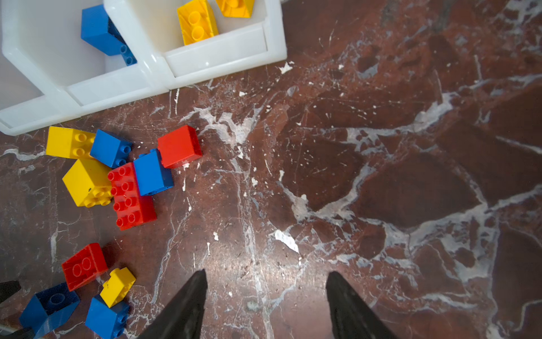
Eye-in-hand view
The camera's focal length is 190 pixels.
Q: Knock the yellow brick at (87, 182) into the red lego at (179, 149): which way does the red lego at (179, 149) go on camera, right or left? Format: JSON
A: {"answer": "right"}
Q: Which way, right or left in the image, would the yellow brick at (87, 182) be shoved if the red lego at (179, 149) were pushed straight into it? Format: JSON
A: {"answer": "left"}
